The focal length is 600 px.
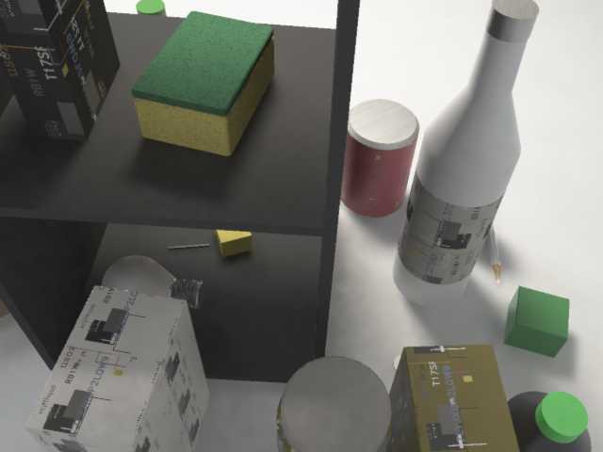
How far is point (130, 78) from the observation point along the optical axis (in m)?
0.44

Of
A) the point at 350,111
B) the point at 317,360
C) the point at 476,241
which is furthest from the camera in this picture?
the point at 350,111

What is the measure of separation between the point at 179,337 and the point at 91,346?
0.05 m

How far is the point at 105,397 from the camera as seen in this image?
35.8 cm

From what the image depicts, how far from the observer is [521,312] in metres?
0.54

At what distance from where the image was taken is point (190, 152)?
39.7 centimetres

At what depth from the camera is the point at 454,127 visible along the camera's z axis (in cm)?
43.1

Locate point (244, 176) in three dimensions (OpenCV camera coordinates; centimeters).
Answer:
(-3.6, -3.2, 38.4)

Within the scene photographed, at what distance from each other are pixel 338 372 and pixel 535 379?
9.89 inches

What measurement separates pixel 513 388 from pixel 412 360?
17.6cm

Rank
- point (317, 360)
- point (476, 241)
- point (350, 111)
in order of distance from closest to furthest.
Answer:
point (317, 360) < point (476, 241) < point (350, 111)

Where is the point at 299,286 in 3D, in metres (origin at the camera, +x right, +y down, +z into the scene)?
(-0.002, 0.059, 0.585)

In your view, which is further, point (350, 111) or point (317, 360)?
point (350, 111)

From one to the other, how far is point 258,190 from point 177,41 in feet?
0.39

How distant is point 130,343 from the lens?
1.249ft

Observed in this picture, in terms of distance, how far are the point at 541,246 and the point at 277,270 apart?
0.28 metres

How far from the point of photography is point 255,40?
1.344 feet

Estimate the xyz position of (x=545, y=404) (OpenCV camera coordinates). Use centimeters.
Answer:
(15.9, 11.6, 38.2)

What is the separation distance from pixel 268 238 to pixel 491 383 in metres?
0.29

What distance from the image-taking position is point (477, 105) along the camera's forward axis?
415 millimetres

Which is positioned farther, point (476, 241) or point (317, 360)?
point (476, 241)

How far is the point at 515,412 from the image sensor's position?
40.9cm
